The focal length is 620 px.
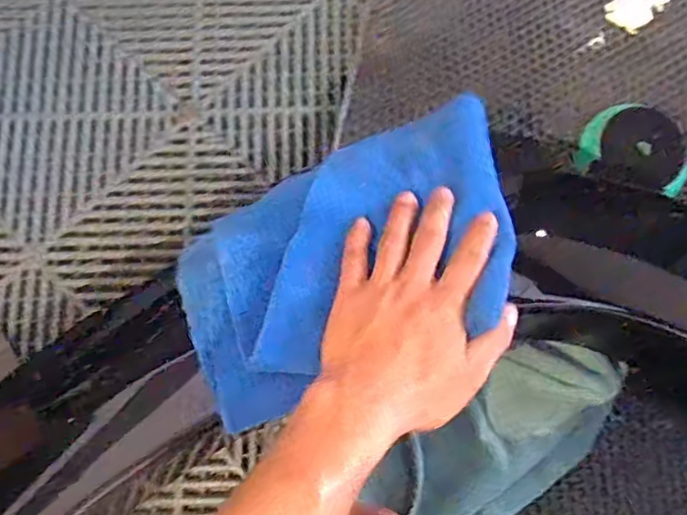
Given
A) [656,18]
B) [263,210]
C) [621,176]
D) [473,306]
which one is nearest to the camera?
[473,306]

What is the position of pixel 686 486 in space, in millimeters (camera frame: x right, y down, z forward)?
(280, 187, 492)

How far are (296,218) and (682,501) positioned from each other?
15.22 inches

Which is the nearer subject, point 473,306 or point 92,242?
point 473,306

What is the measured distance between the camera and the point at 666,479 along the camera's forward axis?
495 millimetres

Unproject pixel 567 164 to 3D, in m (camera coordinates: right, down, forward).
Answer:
(0.209, -0.086, 0.577)

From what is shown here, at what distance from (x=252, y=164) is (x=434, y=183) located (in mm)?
210

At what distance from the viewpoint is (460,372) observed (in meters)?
0.37

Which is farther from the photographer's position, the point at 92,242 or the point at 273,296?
the point at 92,242

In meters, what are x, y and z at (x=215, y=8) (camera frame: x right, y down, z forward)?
(-0.129, -0.252, 0.644)

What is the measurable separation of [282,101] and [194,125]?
8.8cm

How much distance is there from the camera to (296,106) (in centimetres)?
61.0

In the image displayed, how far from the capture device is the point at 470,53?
61.3 centimetres

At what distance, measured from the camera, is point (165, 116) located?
0.61 m

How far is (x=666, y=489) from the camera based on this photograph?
49.5cm

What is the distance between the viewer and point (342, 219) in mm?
441

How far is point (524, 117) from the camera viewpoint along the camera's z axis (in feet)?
1.95

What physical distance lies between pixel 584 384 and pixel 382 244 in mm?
203

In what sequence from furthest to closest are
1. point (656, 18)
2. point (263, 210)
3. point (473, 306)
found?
1. point (656, 18)
2. point (263, 210)
3. point (473, 306)

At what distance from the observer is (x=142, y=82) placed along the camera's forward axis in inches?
24.25

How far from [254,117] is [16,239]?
24.7cm

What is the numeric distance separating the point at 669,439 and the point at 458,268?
257 millimetres
